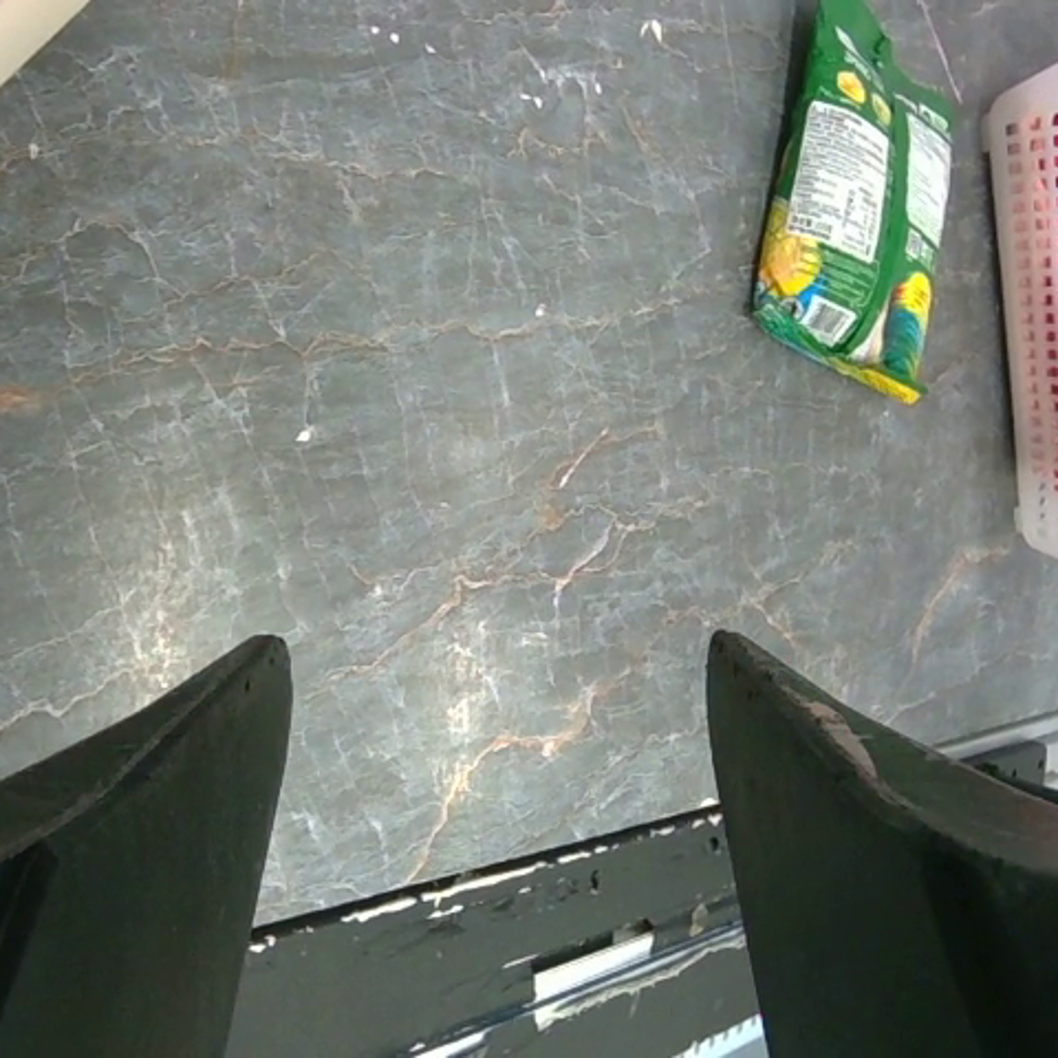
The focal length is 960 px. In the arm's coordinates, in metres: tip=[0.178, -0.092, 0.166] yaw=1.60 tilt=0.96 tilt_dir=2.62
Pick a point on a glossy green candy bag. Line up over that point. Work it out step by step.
Glossy green candy bag: at (865, 177)
Where the gripper would land: (164, 549)
Error right in the image ~ 0.304 m
Error up in the image ~ 0.143 m
Image right, in the arm's axes = (cos(yaw), sin(yaw)) = (cos(1.60), sin(1.60)) = (-0.029, 1.000)
Image up, in the arm's axes = (-sin(yaw), cos(yaw)) = (-1.000, -0.029)
Move = error right * image right + error up * image up = 0.304 * (-0.029, 1.000) + 0.143 * (-1.000, -0.029) = (-0.152, 0.300) m
Target = tip + move = (0.178, -0.092) + (-0.152, 0.300) = (0.026, 0.208) m
Distance to move = sqrt((-0.152)**2 + 0.300**2) = 0.336 m
Lined up before moving (within 0.02 m)? 0.336 >= 0.02, so no
